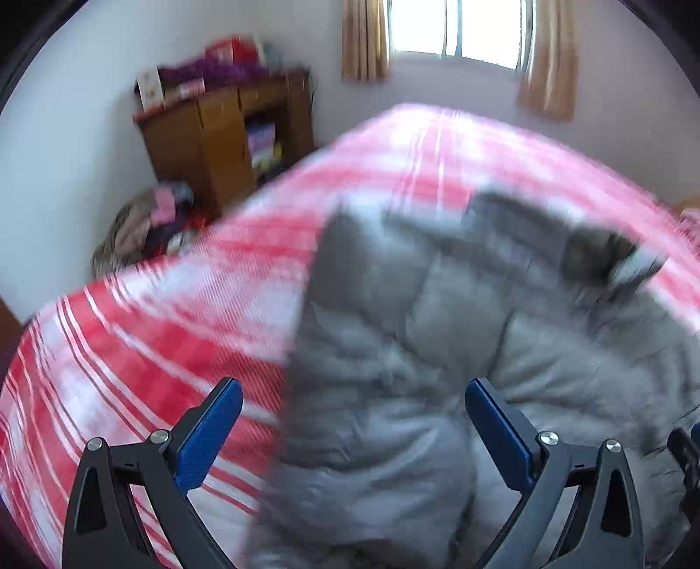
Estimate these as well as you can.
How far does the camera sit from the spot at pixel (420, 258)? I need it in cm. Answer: 19 cm
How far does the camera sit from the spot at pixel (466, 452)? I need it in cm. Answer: 11 cm
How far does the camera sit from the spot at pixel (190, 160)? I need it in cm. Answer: 108 cm
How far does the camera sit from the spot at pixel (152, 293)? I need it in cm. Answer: 23 cm
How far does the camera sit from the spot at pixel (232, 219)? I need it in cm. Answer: 32 cm
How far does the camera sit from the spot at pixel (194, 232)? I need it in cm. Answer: 124 cm
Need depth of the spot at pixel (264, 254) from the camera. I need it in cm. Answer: 26 cm
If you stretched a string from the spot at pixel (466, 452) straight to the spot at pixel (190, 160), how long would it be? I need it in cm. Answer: 154 cm
